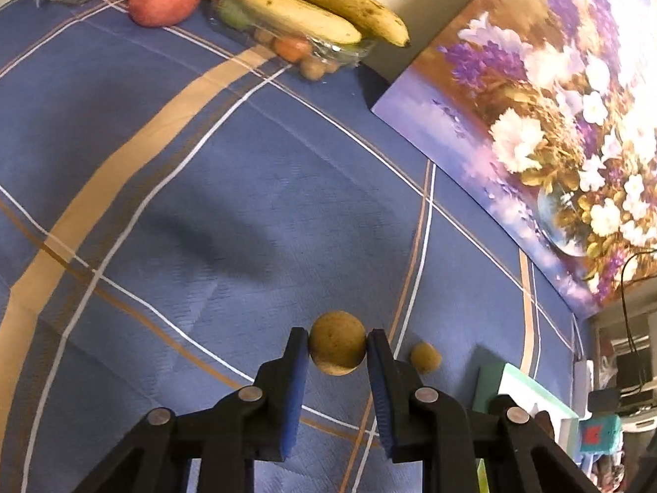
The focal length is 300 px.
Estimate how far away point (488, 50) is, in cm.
22.9
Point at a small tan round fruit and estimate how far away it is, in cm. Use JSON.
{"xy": [335, 342], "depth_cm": 11.4}
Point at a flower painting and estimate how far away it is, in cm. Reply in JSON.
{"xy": [531, 98], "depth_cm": 24.9}
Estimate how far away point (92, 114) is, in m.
0.15
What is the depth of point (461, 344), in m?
0.26
